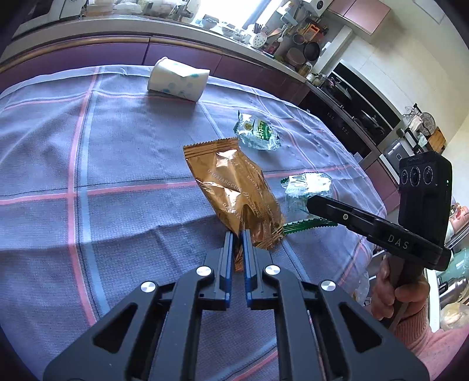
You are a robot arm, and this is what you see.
Would a person facing the camera need to reach to their right to get the blue-grey checked cloth seen at [117, 146]? yes
Suppose two copies of the blue-grey checked cloth seen at [117, 146] slid sideways at the same speed in opposite directions. Which way, right or left, is the one that exits the photo first going? left
